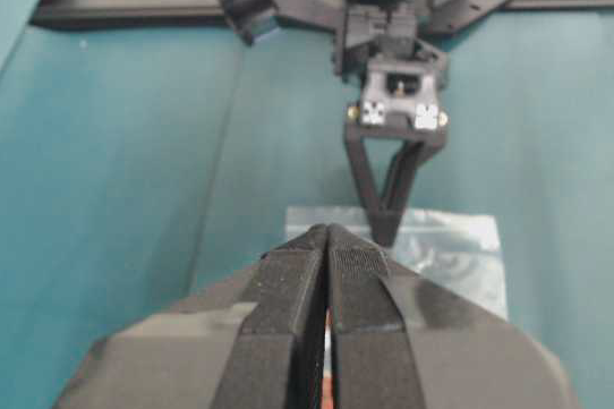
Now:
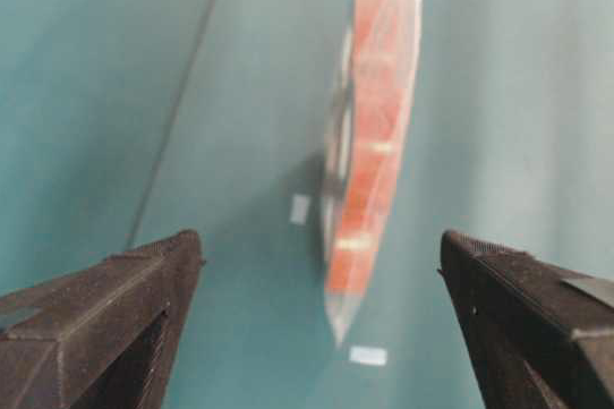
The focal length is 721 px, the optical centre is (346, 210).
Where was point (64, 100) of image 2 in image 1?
[80, 326]
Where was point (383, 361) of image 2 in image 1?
out of view
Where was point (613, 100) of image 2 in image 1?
[583, 236]
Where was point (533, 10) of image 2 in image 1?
[495, 165]
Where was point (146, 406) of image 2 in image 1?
on the gripper
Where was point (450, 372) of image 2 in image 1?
out of view
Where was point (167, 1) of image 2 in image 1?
[164, 217]
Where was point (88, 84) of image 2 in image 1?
[101, 307]
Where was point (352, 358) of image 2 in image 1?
out of view
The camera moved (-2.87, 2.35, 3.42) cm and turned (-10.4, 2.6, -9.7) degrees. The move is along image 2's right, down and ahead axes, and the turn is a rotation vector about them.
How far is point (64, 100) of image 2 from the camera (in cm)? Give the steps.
Same point in image 1: (80, 326)
Lens distortion: small
Without the rotation = (80, 326) rotated by (10.4, -2.6, 9.7) degrees = (39, 146)
Shift in y = 146 - 100 = 46 px
Pixels from centre = 146 - 210 = -64 px
Depth = (focal length · move down - pixels from centre · move ahead) / shift = (721 · 2.35 - (-64) · 3.42) / 46 = (1694.35 - (-218.88)) / 46 = 1913.23 / 46 = 41.6 cm
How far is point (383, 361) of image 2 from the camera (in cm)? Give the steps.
Same point in image 1: out of view, so can't triangulate
Estimated depth ≈ 35.9 cm
